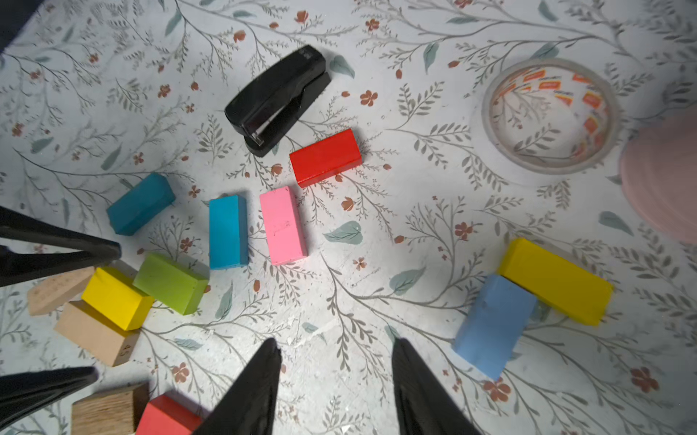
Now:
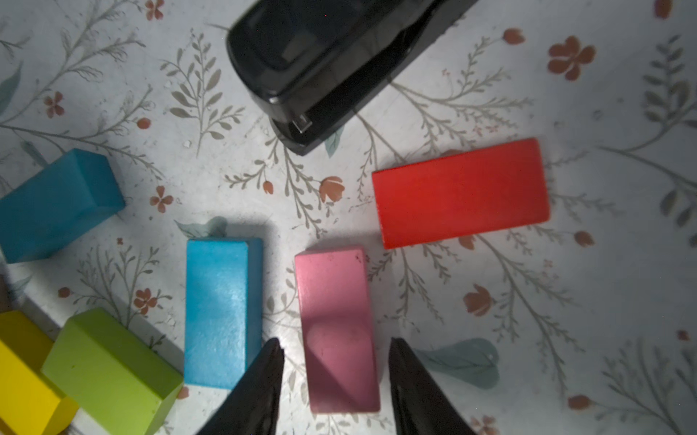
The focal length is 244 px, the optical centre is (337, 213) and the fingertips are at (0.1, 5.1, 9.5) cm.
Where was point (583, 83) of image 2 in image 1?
[375, 106]
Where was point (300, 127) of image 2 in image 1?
[258, 143]
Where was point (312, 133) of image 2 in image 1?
[264, 145]
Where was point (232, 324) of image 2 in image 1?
[233, 236]
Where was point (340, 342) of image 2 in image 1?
[282, 227]
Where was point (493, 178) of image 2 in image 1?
[336, 145]
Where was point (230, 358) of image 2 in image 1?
[233, 253]
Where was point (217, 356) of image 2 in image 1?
[226, 253]
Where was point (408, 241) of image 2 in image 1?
[306, 178]
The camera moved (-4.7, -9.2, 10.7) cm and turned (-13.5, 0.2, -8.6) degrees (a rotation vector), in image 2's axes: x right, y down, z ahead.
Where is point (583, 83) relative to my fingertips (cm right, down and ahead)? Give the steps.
Same point in image 1: (375, 106)
Lens distortion: small
Corrected for the turn = (375, 106) rotated by (13.5, -0.2, 8.6) degrees = (402, 37)
Disparity in x = 402 − 583 = -181 px
Pixels from centre = 402 − 337 = 65 px
Depth = (focal length × move right − pixels from centre × move ahead) / disparity = (244 × (-4.7) − 65 × 10.7) / (-181) = (-1146.8 − 695.5) / (-181) = -1842.3 / (-181) = 10.2 cm
Right of the camera ≈ 10.3 cm
Down from the camera ≈ -5.1 cm
From the fingertips = (right, down, depth) − fingertips = (10.3, -5.1, 10.2) − (0.1, 5.1, 9.5) = (10.2, -10.2, 0.7) cm
If I closed now, would that point be between the fingertips? no
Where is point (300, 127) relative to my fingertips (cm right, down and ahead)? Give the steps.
Same point in image 1: (258, 143)
Lens distortion: small, but non-square pixels can throw off triangulation
Estimated depth ≈ 10.6 cm
Right of the camera ≈ -1.6 cm
Down from the camera ≈ -3.5 cm
From the fingertips = (right, down, depth) − fingertips = (-1.6, -3.5, 10.6) − (0.1, 5.1, 9.5) = (-1.7, -8.6, 1.1) cm
If I closed now, would that point be between the fingertips? no
